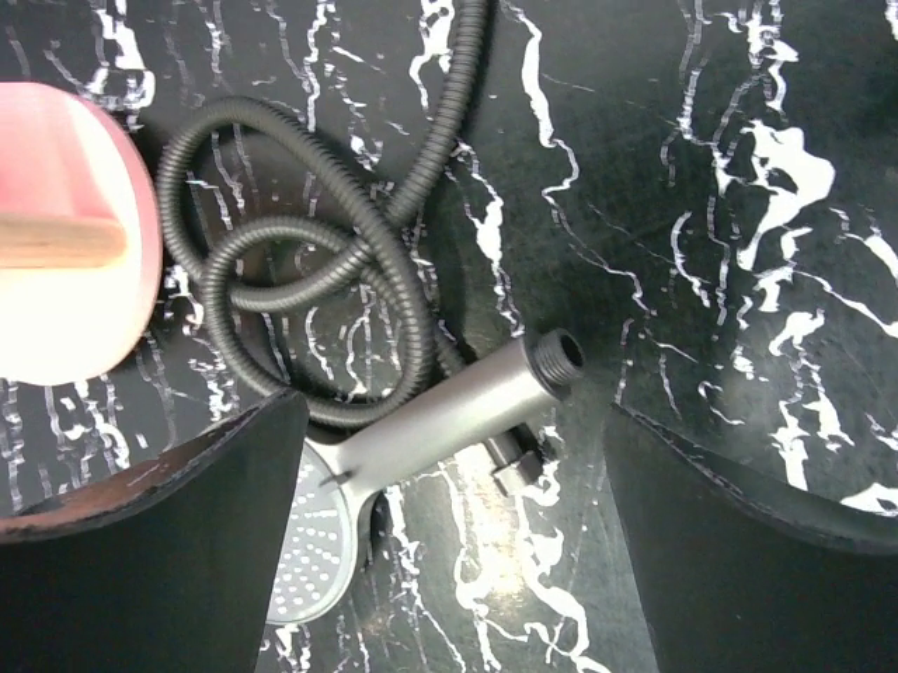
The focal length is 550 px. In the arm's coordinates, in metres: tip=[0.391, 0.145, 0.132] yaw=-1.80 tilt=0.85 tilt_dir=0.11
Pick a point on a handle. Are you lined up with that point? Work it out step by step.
Handle: at (35, 241)
Going straight down, the gripper lands at: (510, 380)
Error right in the image ≈ -0.220 m
Error up in the image ≈ 0.060 m
Image right, in the arm's axes = (cos(yaw), sin(yaw)) = (cos(-1.80), sin(-1.80)) = (-0.227, -0.974)
Image up, in the arm's axes = (-sin(yaw), cos(yaw)) = (0.974, -0.227)
Move = error right × image right + error up × image up = -0.220 × (-0.227, -0.974) + 0.060 × (0.974, -0.227) = (0.108, 0.201) m
Goal = tip + move = (0.391, 0.145) + (0.108, 0.201) = (0.499, 0.346) m
Distance to move = √(0.108² + 0.201²) = 0.228 m
Lined up (within 0.02 m)? 0.228 ≥ 0.02, so no
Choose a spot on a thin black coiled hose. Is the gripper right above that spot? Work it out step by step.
Thin black coiled hose: at (390, 274)
Going straight down, the gripper lands at: (510, 380)
Error right in the image ≈ -0.059 m
Error up in the image ≈ 0.042 m
Image right, in the arm's axes = (cos(yaw), sin(yaw)) = (cos(-1.80), sin(-1.80)) = (-0.227, -0.974)
Image up, in the arm's axes = (-sin(yaw), cos(yaw)) = (0.974, -0.227)
Move = error right × image right + error up × image up = -0.059 × (-0.227, -0.974) + 0.042 × (0.974, -0.227) = (0.054, 0.048) m
Goal = tip + move = (0.391, 0.145) + (0.054, 0.048) = (0.445, 0.193) m
Distance to move = √(0.054² + 0.048²) = 0.072 m
Lined up (within 0.02 m)? 0.072 ≥ 0.02, so no
